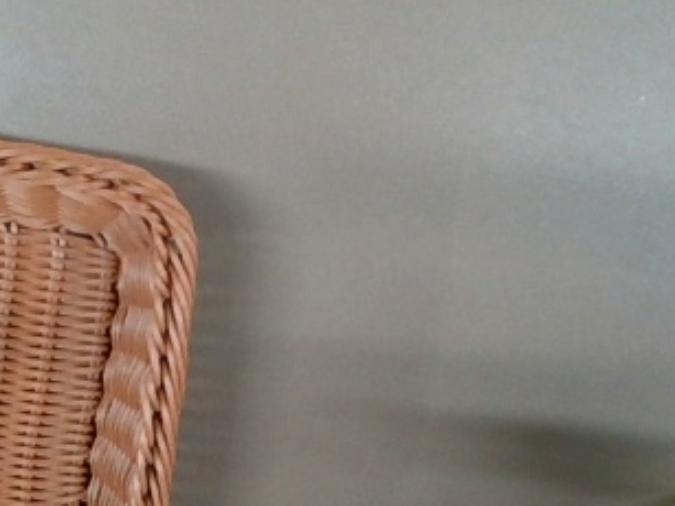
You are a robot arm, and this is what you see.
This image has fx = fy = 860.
Input: how about point column 493, row 16, is it farther than 1 meter from the camera
True or false?
Output: False
Input: Looking at this photo, what's the depth of point column 368, row 9, in m? Round it.
Output: 0.38 meters
Input: Point column 119, row 441 nearer to the lens than point column 616, row 474? True or false?
Output: True
Input: From where this photo was taken, how far away is point column 436, row 205, in m? Round it.
Output: 0.39 meters
Input: what is distance of point column 530, row 251 to the camera
Measure in m. Round it.
Output: 0.40 meters
Input: Give the depth of point column 544, row 122 relative to the camera. Measure in m. Round it.
Output: 0.40 meters
